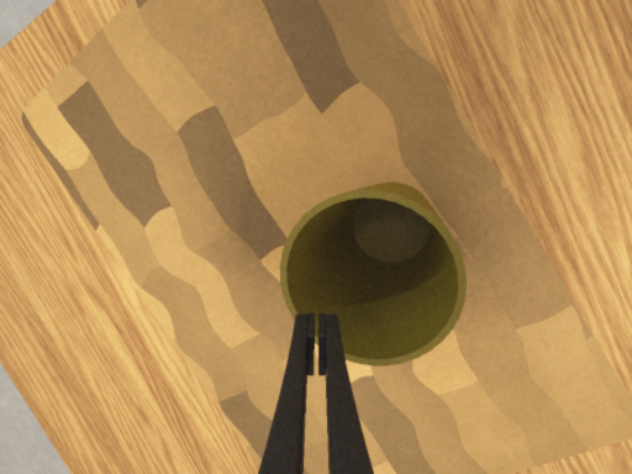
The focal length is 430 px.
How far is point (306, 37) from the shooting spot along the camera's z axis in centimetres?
24.9

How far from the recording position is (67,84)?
0.30m

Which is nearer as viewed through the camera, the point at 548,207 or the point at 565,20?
the point at 565,20

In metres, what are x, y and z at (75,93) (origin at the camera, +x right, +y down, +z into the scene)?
(-0.165, -0.099, 0.297)

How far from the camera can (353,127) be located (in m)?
0.26

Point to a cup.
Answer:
(377, 273)

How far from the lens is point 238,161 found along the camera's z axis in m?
0.28

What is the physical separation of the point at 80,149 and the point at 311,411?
0.25m

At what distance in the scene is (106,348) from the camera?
35.3 cm

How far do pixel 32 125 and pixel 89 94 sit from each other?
0.06m

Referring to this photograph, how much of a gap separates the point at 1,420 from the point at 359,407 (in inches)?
63.07

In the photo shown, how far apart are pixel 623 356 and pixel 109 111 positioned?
1.175 feet

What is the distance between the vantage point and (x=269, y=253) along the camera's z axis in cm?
29.1

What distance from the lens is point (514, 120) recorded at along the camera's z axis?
0.23m

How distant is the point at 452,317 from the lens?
168 millimetres

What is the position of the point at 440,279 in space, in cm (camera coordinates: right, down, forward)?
(5.8, 2.0, 20.0)

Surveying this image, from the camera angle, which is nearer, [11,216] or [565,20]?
[565,20]

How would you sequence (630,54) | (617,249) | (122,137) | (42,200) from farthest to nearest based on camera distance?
1. (42,200)
2. (122,137)
3. (617,249)
4. (630,54)
